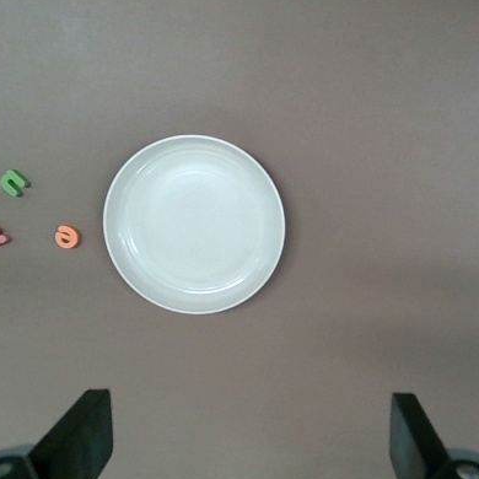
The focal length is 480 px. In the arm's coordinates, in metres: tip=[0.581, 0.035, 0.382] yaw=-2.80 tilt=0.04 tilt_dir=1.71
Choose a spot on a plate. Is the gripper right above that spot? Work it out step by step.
Plate: at (194, 227)
Where the gripper would land: (276, 233)
Gap right in the image ≈ -0.093 m
Gap up in the image ≈ 0.005 m
Image right, in the arm's axes = (cos(yaw), sin(yaw)) = (cos(-2.80), sin(-2.80)) = (-0.942, -0.335)
Image up, in the arm's axes = (-sin(yaw), cos(yaw)) = (0.335, -0.942)
Move = gap right × image right + gap up × image up = -0.093 × (-0.942, -0.335) + 0.005 × (0.335, -0.942) = (0.089, 0.026) m
Goal = tip + move = (0.581, 0.035) + (0.089, 0.026) = (0.670, 0.061) m
Length of the move = √(0.089² + 0.026²) = 0.093 m
Lined up (within 0.02 m)? 0.093 ≥ 0.02, so no
